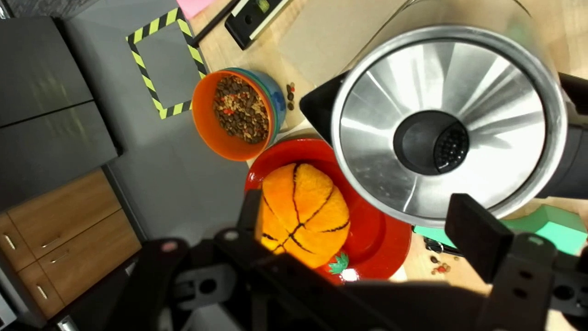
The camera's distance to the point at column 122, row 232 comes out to 240.0 centimeters.
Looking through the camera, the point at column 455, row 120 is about 17.1 centimeters away.
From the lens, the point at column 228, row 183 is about 201.2 centimeters away.
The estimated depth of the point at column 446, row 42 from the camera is 16.3 centimeters.
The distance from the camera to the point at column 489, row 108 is 16.6 centimeters.
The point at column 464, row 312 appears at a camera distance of 8.5 centimeters.
